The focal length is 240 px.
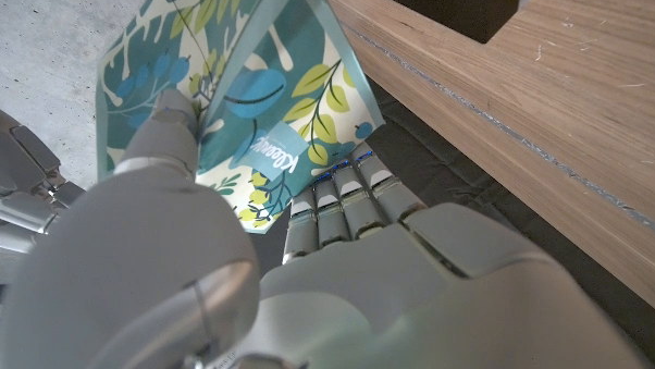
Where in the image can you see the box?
[245,106]

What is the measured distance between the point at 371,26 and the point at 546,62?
37.2 centimetres

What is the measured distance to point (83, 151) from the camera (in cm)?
82.6

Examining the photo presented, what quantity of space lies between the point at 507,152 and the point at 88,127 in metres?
1.165

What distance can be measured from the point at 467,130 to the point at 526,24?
315mm

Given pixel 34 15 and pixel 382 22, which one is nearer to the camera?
pixel 382 22

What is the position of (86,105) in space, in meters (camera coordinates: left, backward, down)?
(0.746, -0.750, -0.225)

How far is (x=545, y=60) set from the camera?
0.767ft

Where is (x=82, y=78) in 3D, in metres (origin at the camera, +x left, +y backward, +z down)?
(0.714, -0.707, -0.282)

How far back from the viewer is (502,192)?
585mm

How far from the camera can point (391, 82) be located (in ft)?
2.308

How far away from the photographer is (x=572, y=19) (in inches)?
7.39

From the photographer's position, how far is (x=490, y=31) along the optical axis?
0.462ft

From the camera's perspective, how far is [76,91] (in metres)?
0.720

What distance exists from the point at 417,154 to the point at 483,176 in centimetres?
17.8

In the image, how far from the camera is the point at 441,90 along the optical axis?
476 mm

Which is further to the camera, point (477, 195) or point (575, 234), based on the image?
point (477, 195)

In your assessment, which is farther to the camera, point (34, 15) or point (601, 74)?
point (34, 15)
